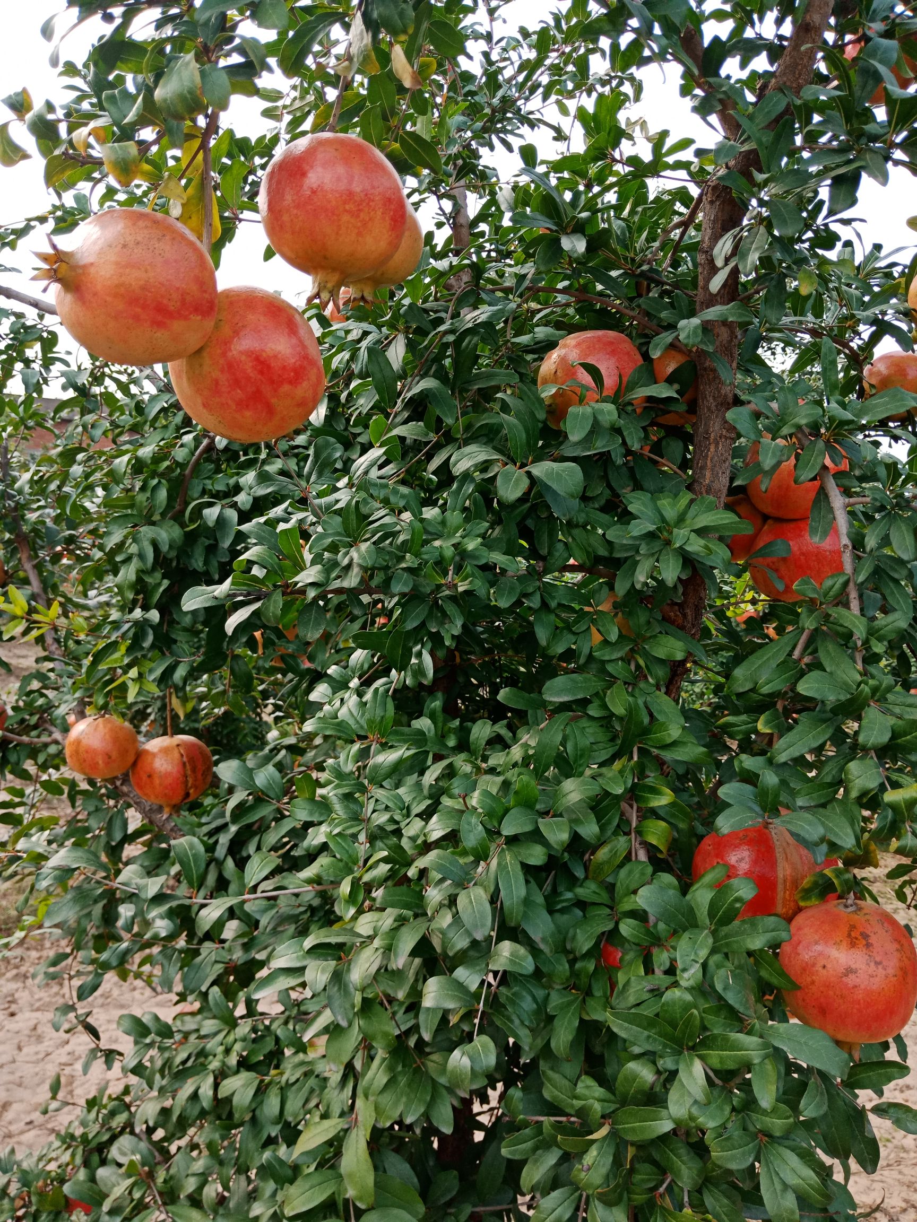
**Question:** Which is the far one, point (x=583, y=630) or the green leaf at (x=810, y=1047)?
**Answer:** point (x=583, y=630)

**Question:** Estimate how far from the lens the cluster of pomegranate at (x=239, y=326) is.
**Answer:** 23.6 in

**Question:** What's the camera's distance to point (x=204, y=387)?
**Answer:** 23.8 in

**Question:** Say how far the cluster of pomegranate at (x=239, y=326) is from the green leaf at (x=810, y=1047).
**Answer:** 19.9 in

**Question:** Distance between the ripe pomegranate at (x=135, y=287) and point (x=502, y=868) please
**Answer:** 15.5 in

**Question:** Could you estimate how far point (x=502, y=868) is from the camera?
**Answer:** 26.8 in

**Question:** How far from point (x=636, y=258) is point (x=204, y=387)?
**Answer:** 16.8 in

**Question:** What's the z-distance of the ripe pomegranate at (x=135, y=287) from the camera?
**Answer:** 21.4 in

